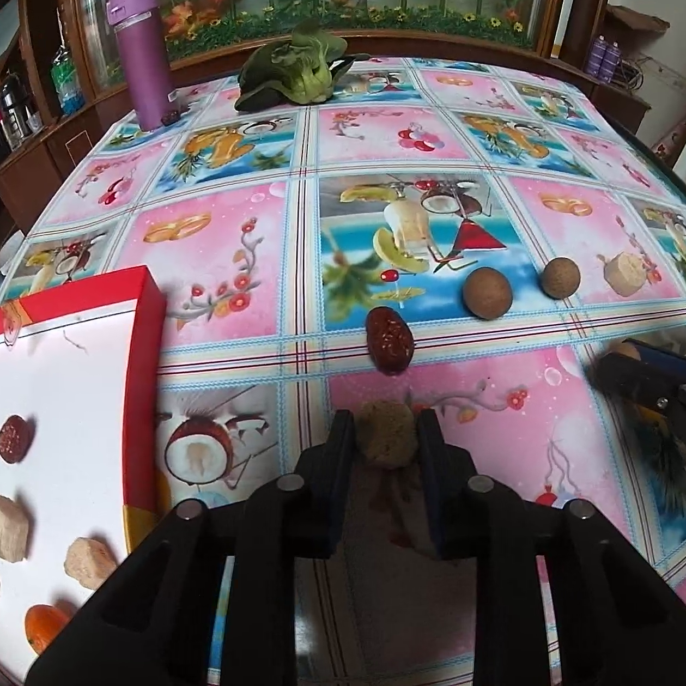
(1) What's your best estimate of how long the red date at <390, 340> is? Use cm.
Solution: 2.9 cm
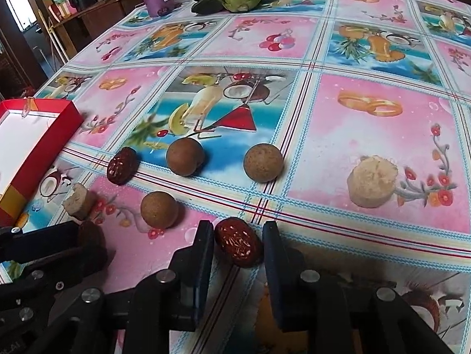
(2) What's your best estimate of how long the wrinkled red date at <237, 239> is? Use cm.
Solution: 2.7 cm
